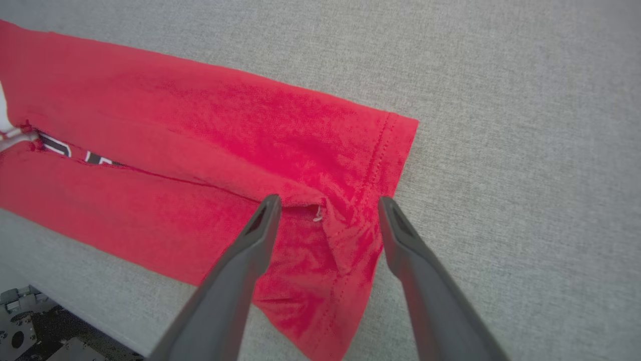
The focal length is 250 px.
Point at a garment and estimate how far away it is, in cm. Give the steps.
Pixel: (260, 146)
Opposite edges: (153, 271), (211, 65)
Size in pixels = sqrt((211 - 153)^2 + (271 - 65)^2) = 214 px
Real size ≈ 14.2 cm
Distance = focal length * real size / size in pixels = 250 * 14.2 / 214 = 16.6 cm
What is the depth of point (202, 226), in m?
0.15
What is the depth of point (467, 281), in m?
0.13
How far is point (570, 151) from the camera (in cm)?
14.3
